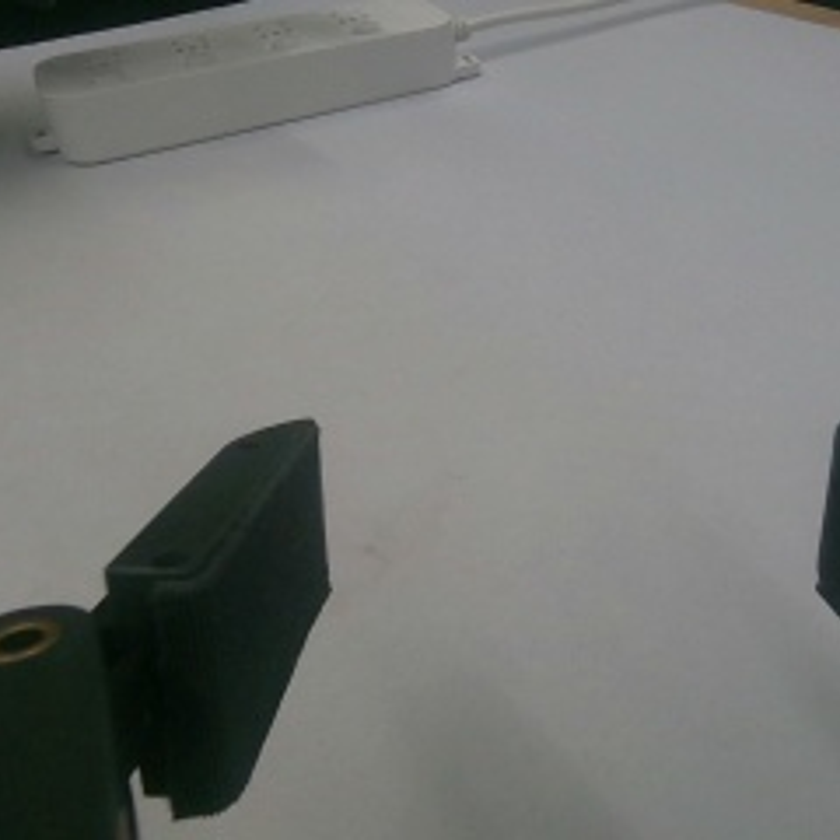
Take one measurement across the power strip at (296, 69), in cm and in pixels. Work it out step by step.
Actual size ≈ 19.9 cm
Edges: (45, 115), (455, 41)
Apparent size = √((455 − 45)² + (115 − 41)²) = 417 px
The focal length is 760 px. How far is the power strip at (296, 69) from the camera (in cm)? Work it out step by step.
Depth = focal length × actual size / apparent size = 760 × 19.9 / 417 = 36.3 cm
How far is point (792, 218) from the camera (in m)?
0.29
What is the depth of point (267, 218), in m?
0.31
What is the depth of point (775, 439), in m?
0.20
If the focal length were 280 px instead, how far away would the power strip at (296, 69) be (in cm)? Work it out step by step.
Depth = focal length × actual size / apparent size = 280 × 19.9 / 417 = 13.4 cm
